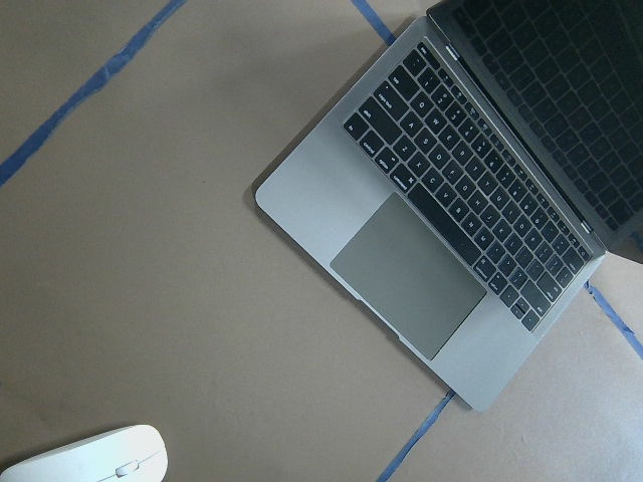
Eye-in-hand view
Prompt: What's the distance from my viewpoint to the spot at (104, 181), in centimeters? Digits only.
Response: 33.2

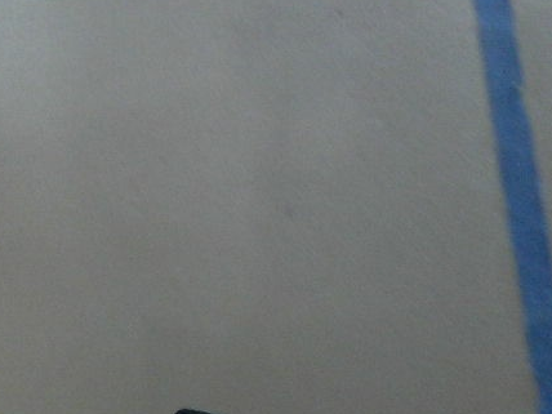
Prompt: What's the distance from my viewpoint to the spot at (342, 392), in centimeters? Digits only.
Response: 18.9

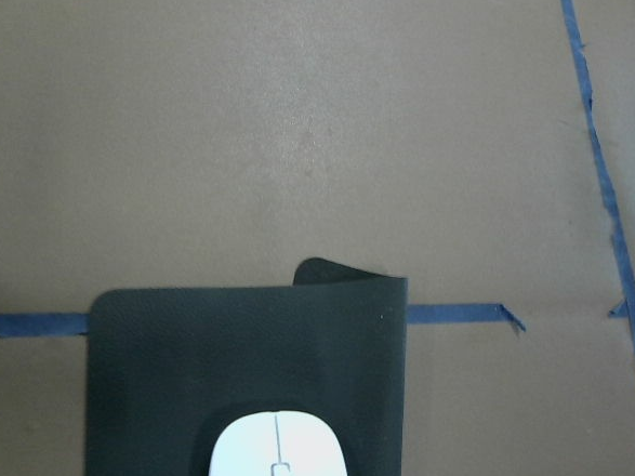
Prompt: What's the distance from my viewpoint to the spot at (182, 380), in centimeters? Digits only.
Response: 23.7

